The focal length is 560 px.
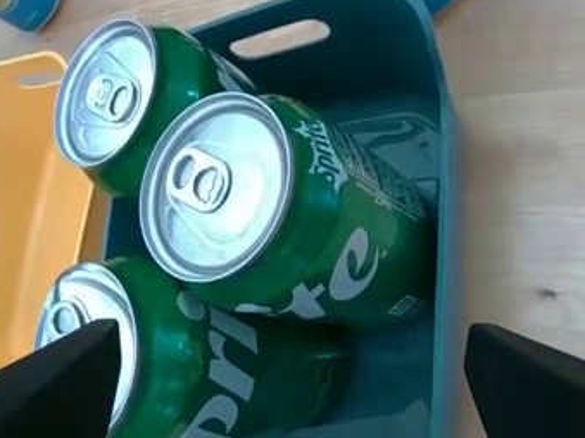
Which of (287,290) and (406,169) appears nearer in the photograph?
(287,290)

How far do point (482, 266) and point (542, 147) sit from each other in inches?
2.09

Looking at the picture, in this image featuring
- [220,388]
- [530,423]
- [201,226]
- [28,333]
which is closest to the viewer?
[530,423]

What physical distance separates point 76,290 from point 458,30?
20.2 cm

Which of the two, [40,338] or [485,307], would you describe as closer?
[40,338]

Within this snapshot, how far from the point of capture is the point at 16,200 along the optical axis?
392mm

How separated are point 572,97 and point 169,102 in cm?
15.8

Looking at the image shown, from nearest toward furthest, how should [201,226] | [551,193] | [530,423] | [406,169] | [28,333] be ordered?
[530,423]
[201,226]
[551,193]
[406,169]
[28,333]

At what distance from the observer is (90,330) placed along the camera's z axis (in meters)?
0.094

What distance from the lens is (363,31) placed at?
222 mm

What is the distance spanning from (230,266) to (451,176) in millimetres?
95

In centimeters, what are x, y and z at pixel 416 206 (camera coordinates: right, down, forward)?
(4.3, -0.4, 20.2)

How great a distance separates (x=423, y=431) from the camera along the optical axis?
0.751 feet

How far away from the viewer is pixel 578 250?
0.218 meters

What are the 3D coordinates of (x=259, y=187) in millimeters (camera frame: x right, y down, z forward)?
(-9, -8, 147)

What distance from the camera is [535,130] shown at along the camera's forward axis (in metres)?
0.237

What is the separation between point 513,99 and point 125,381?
0.192 metres

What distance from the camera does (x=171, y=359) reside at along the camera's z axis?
0.162 meters

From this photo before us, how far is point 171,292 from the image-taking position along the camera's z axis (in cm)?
17.0

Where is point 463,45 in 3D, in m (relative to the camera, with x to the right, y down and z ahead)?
(0.076, -0.078, 0.261)

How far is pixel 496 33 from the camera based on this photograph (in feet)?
0.833

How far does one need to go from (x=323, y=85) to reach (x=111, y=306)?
0.149m

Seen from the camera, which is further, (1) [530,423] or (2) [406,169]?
(2) [406,169]
